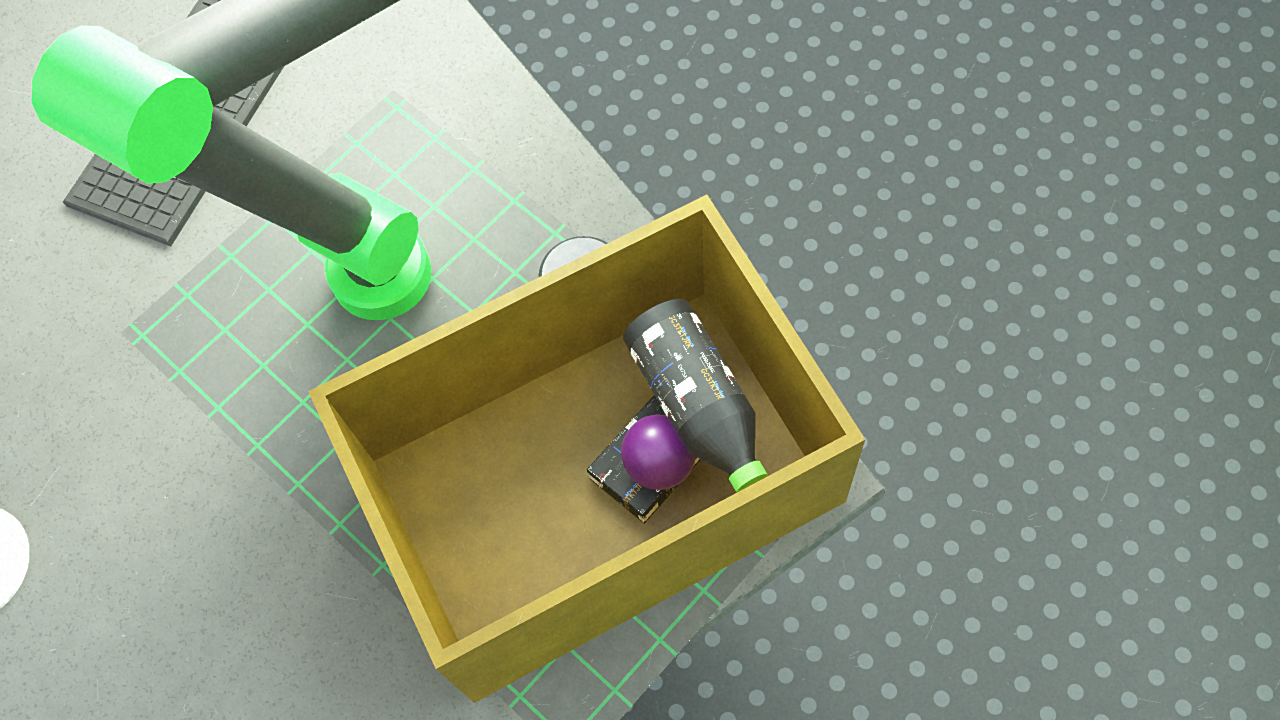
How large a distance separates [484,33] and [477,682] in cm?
71.7

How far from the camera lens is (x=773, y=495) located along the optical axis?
1.042 meters

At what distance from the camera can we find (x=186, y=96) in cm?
85.3

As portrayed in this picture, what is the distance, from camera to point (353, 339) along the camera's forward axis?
50.61 inches

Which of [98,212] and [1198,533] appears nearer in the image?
[98,212]

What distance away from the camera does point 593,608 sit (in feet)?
3.490

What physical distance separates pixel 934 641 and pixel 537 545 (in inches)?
37.52

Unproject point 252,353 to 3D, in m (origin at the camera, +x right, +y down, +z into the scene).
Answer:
(-0.384, -0.006, 1.285)

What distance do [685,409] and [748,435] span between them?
5.7 cm

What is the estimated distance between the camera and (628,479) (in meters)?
1.179

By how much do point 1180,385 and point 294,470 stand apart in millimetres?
1463

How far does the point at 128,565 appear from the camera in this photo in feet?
3.956

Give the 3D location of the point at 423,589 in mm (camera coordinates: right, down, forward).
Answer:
(-180, 191, 1075)

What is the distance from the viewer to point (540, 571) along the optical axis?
1.179 metres

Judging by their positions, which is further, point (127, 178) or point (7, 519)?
point (127, 178)

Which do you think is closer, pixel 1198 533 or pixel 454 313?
pixel 454 313

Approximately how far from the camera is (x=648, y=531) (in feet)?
3.898

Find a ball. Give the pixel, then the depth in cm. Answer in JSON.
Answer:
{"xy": [655, 454], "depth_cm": 111.9}
